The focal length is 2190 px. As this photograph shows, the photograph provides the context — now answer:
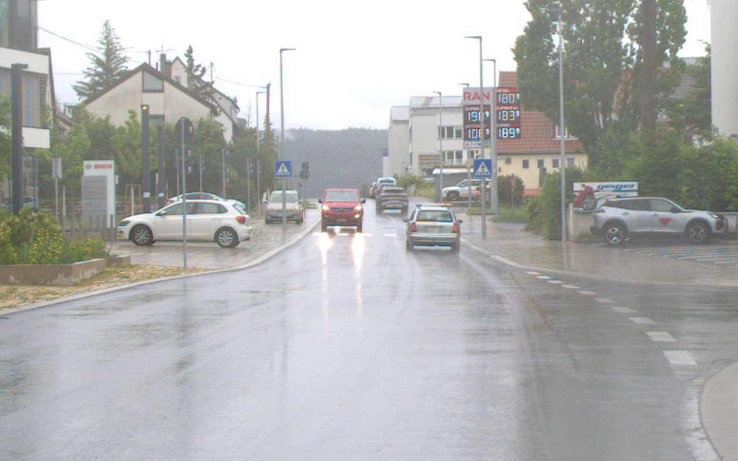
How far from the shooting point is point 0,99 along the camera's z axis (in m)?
70.9

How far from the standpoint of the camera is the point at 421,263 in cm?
6899

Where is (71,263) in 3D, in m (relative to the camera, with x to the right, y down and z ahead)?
(-5.32, 0.59, 39.28)

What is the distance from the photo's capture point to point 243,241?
216 feet

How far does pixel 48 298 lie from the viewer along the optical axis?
34242 mm

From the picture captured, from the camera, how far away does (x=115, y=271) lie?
139 feet

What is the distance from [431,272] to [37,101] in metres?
14.5

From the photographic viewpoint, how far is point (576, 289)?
139 ft

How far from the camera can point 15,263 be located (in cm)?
3914

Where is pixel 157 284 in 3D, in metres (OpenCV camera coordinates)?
(-3.81, 0.97, 39.62)

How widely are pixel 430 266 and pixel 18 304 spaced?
37261 mm

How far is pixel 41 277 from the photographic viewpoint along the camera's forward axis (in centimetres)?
3853

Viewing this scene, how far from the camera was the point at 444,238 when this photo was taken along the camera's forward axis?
225ft

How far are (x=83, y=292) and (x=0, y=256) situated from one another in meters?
3.00

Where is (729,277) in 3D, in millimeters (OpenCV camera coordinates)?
(6906, 889, 41739)
